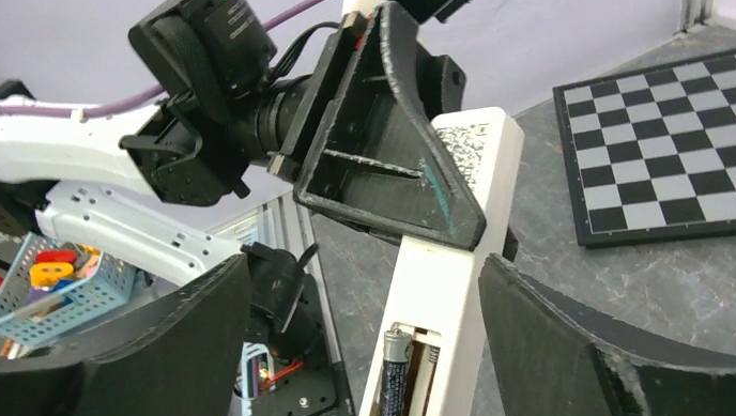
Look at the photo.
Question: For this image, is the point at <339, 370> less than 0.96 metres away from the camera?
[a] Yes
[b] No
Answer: a

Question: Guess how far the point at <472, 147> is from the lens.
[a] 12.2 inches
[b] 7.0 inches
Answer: b

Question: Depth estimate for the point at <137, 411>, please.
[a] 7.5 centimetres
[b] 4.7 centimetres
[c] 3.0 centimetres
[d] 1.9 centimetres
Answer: a

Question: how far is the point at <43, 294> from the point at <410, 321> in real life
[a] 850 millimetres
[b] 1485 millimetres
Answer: a

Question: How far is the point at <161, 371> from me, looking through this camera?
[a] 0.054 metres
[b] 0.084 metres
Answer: b

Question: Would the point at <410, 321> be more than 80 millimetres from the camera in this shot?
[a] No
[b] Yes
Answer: b

